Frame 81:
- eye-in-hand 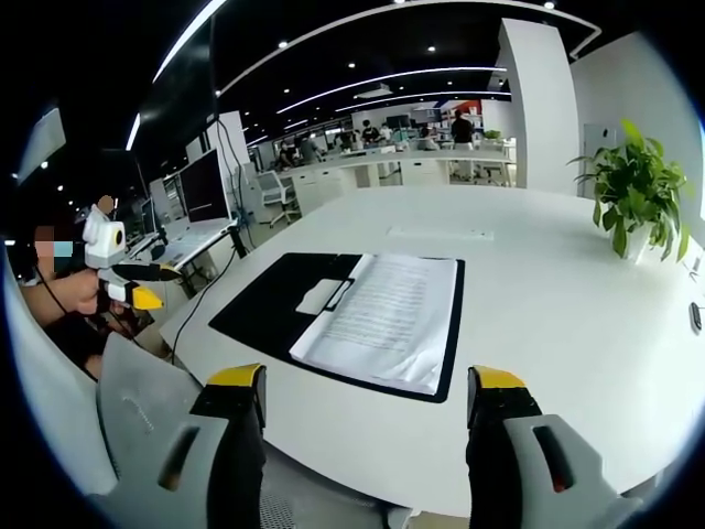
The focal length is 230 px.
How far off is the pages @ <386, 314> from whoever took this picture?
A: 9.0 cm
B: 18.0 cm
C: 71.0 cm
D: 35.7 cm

D

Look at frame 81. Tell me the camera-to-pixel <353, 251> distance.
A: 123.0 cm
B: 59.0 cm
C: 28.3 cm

B

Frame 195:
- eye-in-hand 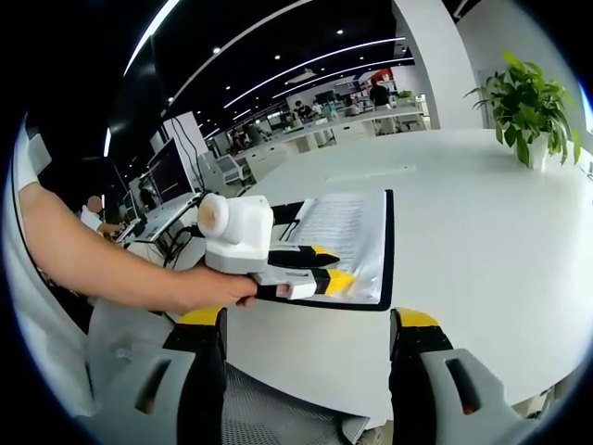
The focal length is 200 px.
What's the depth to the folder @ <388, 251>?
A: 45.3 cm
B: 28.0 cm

B

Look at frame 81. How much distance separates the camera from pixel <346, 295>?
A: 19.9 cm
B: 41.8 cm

B

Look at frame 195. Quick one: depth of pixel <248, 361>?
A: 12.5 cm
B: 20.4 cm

B

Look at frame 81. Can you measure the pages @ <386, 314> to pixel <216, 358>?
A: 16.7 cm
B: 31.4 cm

B

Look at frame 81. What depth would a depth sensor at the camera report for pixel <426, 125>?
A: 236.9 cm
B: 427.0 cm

B

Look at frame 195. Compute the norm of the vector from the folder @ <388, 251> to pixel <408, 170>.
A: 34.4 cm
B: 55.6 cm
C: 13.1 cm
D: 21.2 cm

A

